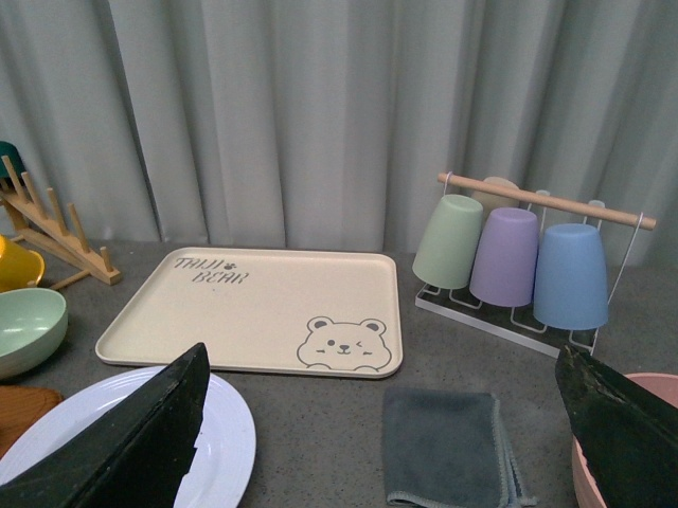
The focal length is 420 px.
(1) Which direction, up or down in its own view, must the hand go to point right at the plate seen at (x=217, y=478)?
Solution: Down.
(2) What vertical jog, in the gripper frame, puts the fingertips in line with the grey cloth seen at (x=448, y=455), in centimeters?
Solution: 28.6 centimetres down.
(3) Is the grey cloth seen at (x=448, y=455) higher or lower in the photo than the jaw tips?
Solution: Lower.
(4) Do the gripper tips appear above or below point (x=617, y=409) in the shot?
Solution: Above.
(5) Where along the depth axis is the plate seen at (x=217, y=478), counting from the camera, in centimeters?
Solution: 35.8 centimetres.
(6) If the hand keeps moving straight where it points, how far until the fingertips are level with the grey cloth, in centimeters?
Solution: 17.3 centimetres.
